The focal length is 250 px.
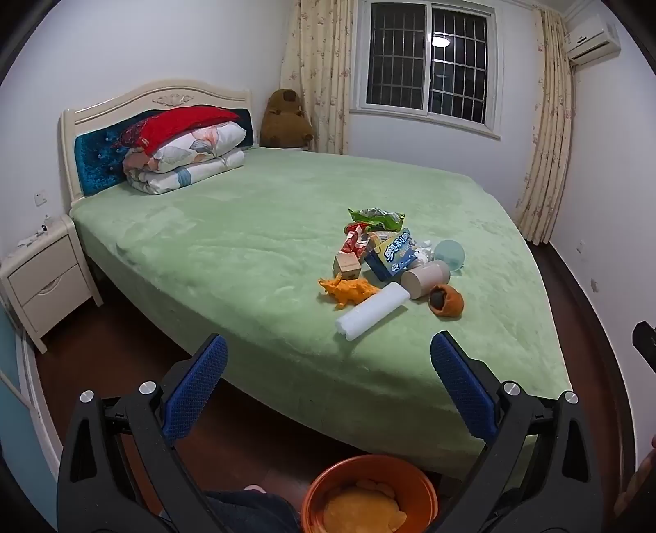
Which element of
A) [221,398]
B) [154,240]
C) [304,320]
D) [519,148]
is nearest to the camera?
[304,320]

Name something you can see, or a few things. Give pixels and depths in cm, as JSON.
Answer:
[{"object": "bed", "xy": [246, 230], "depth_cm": 59.8}, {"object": "trash", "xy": [390, 263], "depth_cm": 39.6}]

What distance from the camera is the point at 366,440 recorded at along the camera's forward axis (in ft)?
1.203

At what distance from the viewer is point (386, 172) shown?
133.4 centimetres

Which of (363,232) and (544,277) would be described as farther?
(544,277)

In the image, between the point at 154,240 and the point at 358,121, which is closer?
the point at 154,240

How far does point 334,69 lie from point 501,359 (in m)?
2.694

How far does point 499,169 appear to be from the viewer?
1.876m

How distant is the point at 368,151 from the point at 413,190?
5.281 ft

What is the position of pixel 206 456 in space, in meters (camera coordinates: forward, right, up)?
(0.522, -0.367, -0.565)

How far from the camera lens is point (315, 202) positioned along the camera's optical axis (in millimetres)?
796

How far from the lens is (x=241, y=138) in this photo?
4.391 feet

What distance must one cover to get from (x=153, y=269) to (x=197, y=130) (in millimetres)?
999

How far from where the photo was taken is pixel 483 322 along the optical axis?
33.4 centimetres

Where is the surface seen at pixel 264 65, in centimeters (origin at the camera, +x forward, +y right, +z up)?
(194.0, -68.5, 208.0)

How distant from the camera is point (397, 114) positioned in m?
2.106

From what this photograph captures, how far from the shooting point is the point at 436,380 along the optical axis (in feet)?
0.892

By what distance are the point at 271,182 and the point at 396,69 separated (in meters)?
2.222
